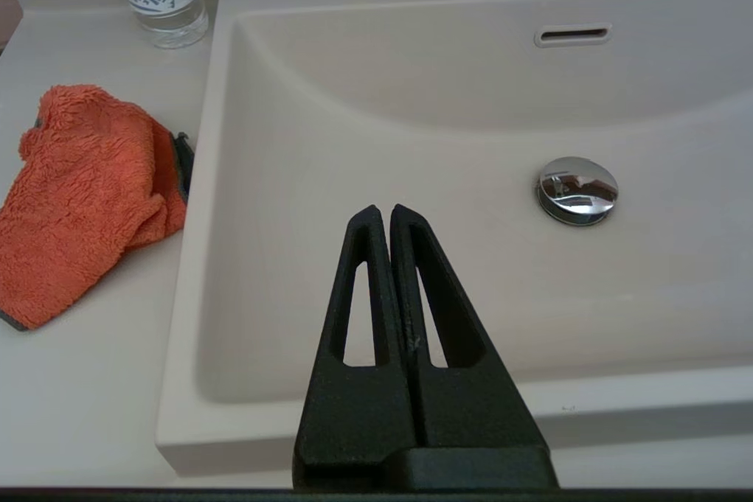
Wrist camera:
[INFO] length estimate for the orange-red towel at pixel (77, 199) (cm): 15.7
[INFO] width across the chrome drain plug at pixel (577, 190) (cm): 6.7
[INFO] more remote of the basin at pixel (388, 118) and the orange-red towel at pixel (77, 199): basin
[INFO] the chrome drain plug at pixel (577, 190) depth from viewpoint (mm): 419
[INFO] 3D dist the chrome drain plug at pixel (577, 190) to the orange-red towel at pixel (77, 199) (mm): 389
